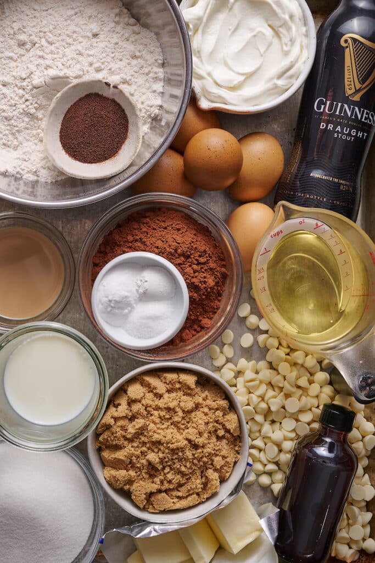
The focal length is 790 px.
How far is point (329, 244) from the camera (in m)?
0.577
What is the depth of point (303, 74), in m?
0.592
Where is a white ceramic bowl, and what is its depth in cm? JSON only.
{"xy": [194, 509], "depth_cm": 56.9}
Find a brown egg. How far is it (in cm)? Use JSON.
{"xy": [258, 167], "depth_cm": 59.8}
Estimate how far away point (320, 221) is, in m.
0.574
